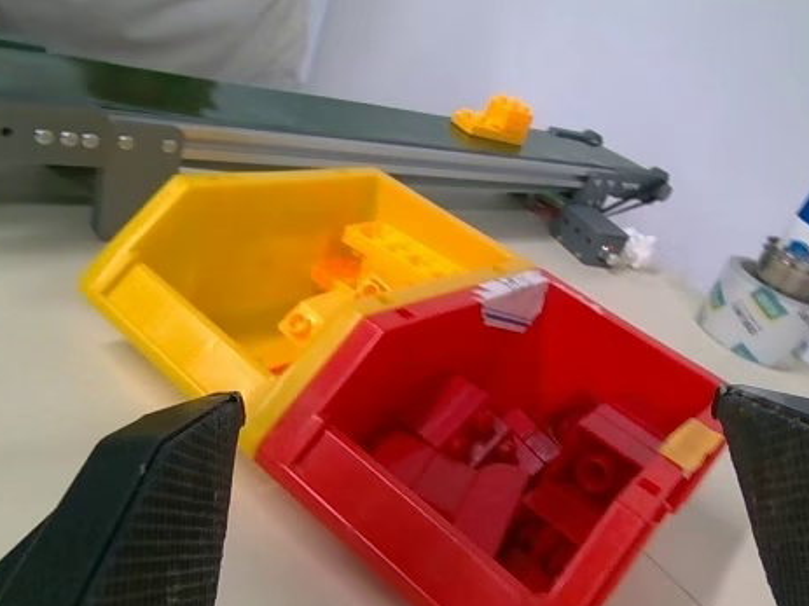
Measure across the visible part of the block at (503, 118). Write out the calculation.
Real size ≈ 6.6 cm
Edges: (462, 110), (532, 125)
Size in pixels = √((532 − 462)² + (125 − 110)²) = 72 px
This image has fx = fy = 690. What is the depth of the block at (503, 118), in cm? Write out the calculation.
Distance = focal length × real size ÷ size in pixels = 690 × 6.6 ÷ 72 = 63.2 cm
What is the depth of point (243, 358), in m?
0.247
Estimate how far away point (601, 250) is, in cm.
62.2
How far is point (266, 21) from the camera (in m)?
0.859
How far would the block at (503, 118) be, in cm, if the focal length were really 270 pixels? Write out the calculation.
Distance = focal length × real size ÷ size in pixels = 270 × 6.6 ÷ 72 = 24.8 cm
